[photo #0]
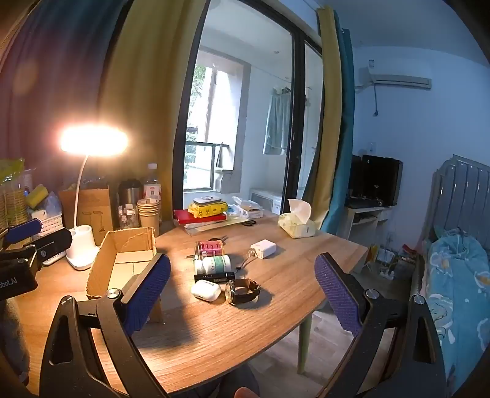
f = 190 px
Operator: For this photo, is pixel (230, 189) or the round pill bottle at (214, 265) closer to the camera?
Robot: The closer one is the round pill bottle at (214, 265).
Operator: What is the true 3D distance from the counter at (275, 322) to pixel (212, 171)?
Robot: About 250.6 cm, straight-line.
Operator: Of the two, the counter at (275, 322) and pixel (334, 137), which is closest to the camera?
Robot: The nearer one is the counter at (275, 322).
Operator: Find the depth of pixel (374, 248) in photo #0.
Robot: Estimated at 165.7 cm.
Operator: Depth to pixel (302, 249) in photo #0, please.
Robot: About 54.0 cm.
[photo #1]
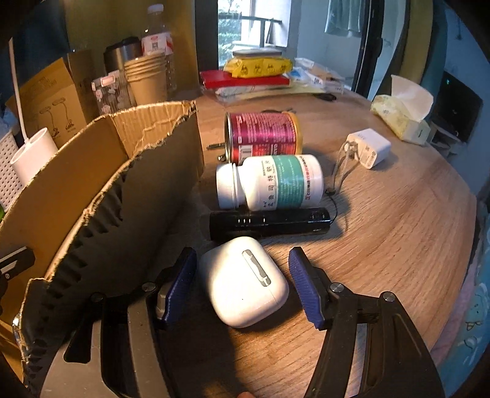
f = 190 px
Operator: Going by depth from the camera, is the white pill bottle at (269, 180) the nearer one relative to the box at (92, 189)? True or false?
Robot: true
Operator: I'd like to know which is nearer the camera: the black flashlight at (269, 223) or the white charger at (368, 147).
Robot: The black flashlight is closer to the camera.
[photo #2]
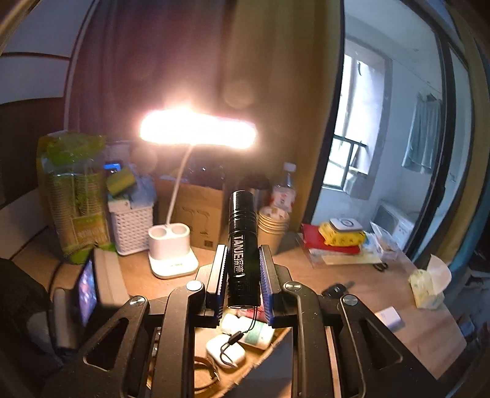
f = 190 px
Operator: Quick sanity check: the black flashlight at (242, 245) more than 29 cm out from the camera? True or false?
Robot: false
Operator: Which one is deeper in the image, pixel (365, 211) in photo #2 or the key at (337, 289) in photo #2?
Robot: Probably pixel (365, 211) in photo #2.
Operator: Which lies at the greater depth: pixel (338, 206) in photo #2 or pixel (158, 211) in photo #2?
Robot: Pixel (338, 206) in photo #2 is farther.
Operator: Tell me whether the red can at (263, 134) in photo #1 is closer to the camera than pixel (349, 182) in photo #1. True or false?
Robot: true
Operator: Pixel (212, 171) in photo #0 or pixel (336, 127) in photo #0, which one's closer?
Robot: It's pixel (336, 127) in photo #0.
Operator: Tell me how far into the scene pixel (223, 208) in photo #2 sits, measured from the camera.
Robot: Looks like 42.0 cm.
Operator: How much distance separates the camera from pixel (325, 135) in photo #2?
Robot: It's 55.5 cm away.
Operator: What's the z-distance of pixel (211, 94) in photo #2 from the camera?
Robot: Estimated at 40.1 cm.
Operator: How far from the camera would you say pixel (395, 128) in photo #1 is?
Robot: Looks like 25.6 cm.
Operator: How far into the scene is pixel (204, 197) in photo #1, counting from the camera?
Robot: 16.3 cm, roughly.
